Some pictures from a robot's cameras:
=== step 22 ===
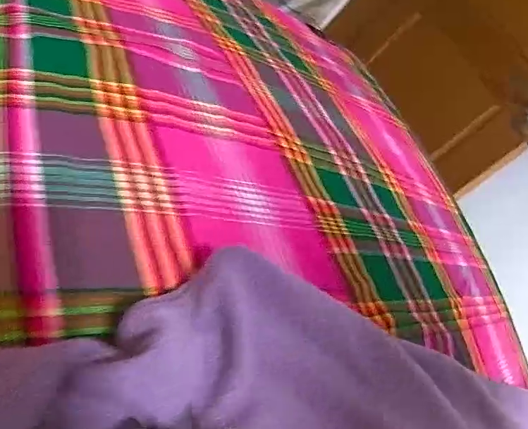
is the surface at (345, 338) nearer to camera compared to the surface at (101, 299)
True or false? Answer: False
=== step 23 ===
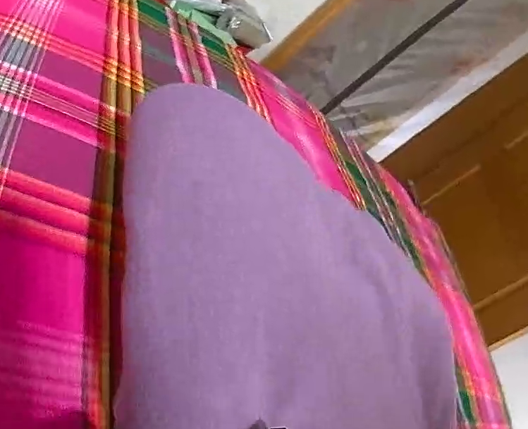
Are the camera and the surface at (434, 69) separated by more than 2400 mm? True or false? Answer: False
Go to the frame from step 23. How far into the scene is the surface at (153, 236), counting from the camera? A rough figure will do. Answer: The surface at (153, 236) sits about 152 mm away.
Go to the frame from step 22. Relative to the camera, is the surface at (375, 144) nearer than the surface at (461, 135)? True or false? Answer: True
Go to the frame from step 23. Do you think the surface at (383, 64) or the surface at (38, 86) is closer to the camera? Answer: Closer: the surface at (38, 86)
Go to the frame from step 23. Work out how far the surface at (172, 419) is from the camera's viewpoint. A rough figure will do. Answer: About 116 mm from the camera.
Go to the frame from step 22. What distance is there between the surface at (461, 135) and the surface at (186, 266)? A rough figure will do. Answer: Around 1243 mm.
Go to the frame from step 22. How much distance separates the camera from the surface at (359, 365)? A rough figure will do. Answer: About 184 mm from the camera.
